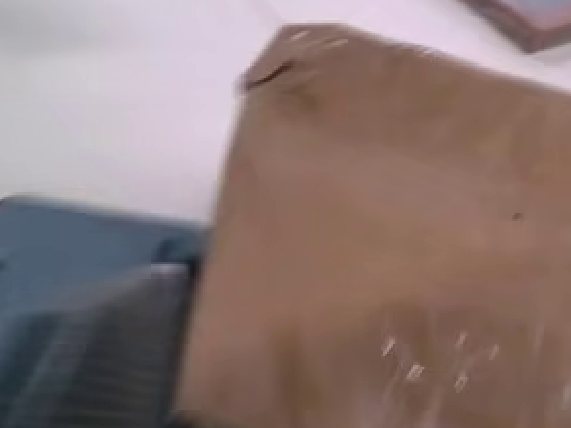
The depth at the surface at (39, 375) is 70 mm.
From the viewpoint of this photo, the surface at (9, 283) is 238 mm away.
The z-distance from the camera to the surface at (148, 320) is 91 mm.
The distance between the lens and the surface at (420, 64) is 206 mm.
Seen from the camera, the surface at (565, 46) lies at a depth of 459 mm.
